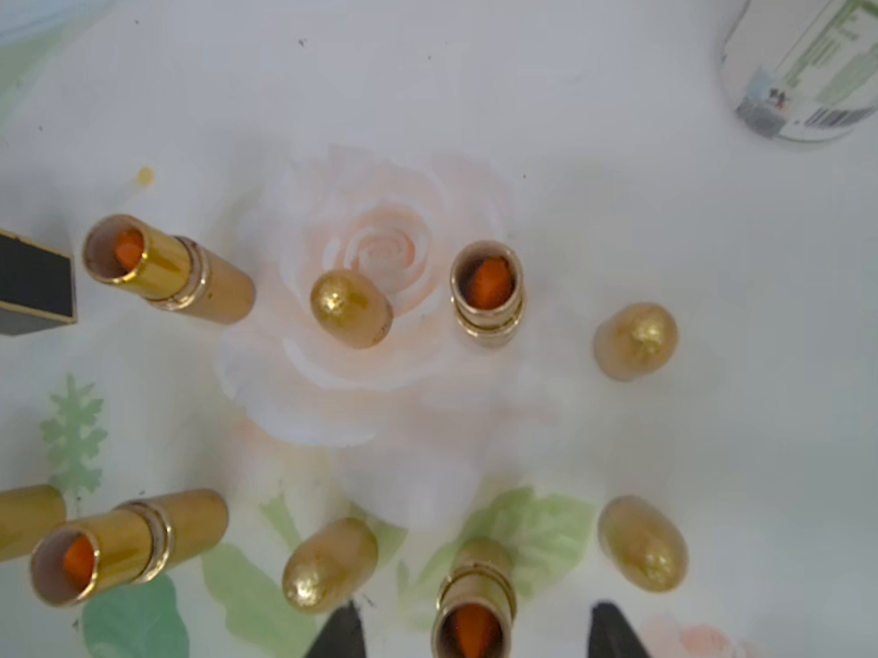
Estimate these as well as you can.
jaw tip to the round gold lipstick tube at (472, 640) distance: 37 mm
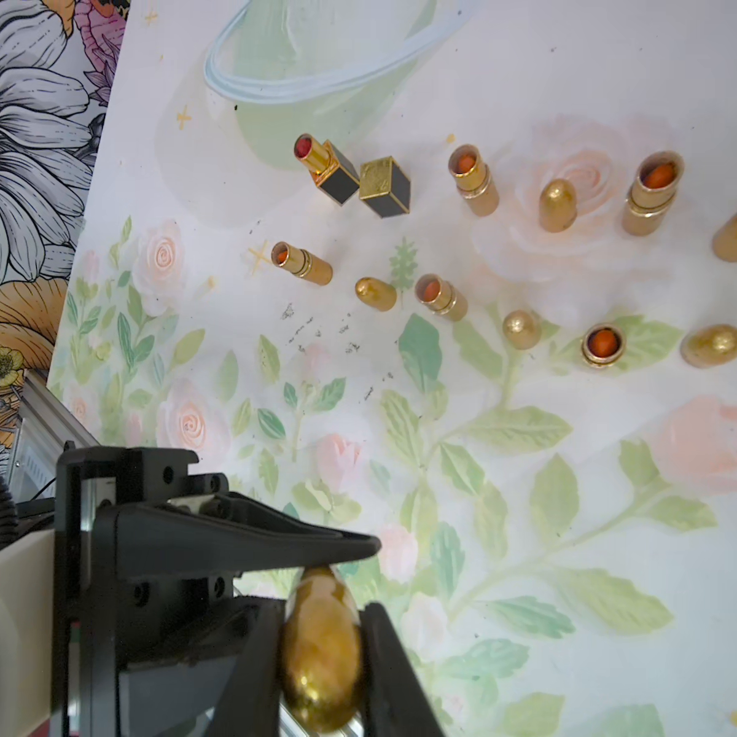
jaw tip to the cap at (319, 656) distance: 13 mm
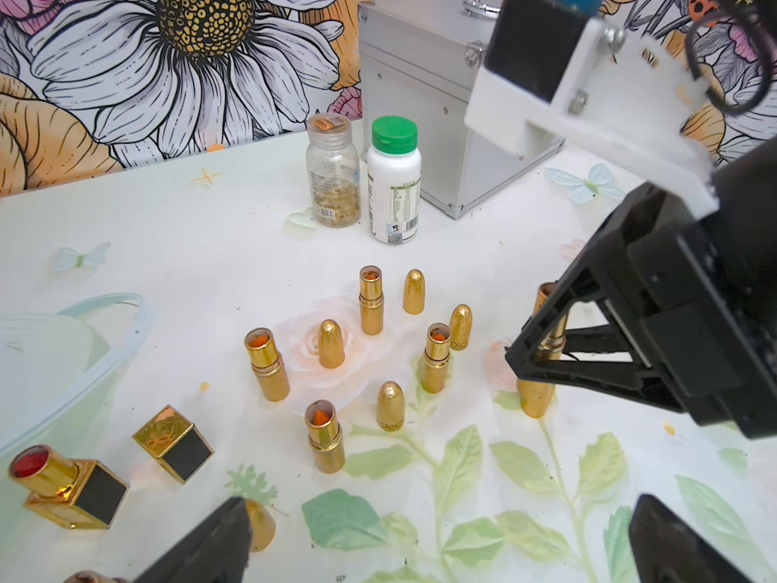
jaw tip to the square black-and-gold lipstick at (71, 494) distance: 220 mm
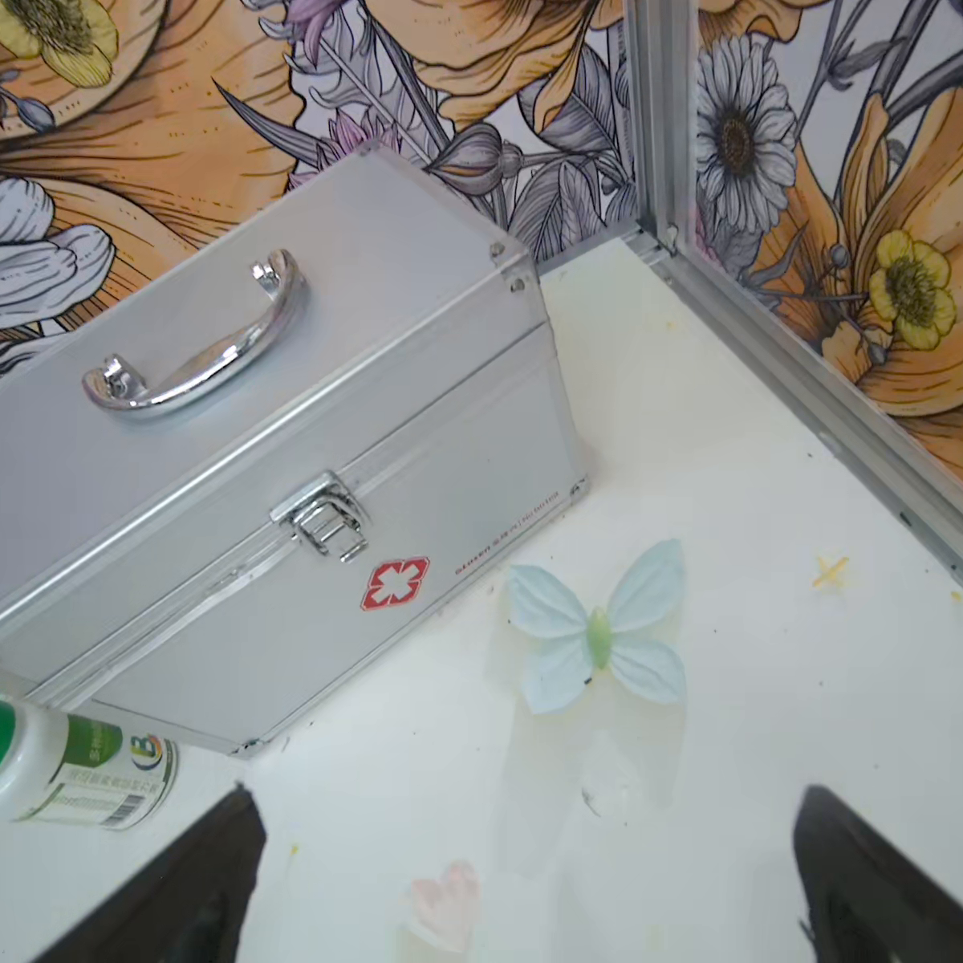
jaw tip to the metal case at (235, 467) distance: 163 mm
